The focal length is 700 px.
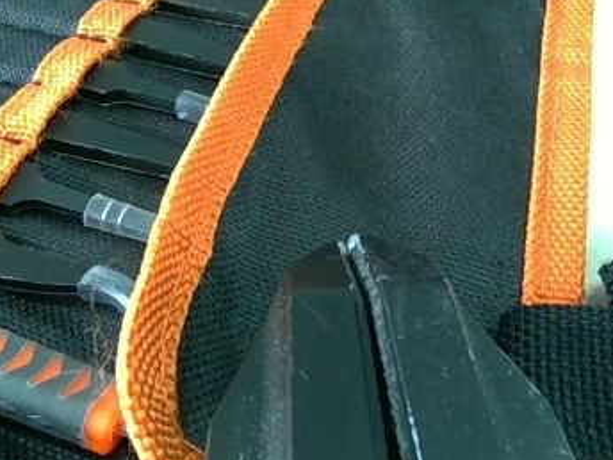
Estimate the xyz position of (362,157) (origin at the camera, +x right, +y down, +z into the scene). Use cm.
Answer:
(0.9, -1.2, 12.0)

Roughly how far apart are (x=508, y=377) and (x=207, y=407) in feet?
0.12

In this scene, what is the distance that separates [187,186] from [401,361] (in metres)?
0.05

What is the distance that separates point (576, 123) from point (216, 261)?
0.07 meters

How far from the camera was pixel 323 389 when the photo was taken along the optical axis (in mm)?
64

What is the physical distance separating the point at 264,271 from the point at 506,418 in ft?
0.16

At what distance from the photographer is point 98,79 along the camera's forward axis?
0.14 metres

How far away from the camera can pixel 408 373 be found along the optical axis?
6.5cm

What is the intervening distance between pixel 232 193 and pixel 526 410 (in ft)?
0.20

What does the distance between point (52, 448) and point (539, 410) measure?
0.203 feet

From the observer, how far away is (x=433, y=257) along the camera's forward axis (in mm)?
109

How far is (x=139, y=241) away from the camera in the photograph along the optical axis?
0.11m

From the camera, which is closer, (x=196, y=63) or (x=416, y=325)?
(x=416, y=325)

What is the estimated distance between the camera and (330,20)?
143 millimetres

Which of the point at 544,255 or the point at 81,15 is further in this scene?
the point at 81,15

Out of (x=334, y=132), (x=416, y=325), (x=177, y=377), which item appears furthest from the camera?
(x=334, y=132)

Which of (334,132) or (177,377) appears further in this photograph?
(334,132)

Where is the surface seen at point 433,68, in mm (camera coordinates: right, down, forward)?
(24, -31, 135)

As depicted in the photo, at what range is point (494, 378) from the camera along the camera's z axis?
6.6 centimetres

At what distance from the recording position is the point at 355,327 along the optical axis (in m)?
0.07

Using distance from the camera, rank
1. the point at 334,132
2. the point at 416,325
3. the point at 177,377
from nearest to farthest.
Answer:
the point at 416,325
the point at 177,377
the point at 334,132

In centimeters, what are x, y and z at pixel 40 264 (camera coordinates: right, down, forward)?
(-4.1, 0.5, 10.5)

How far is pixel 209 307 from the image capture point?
0.323 ft
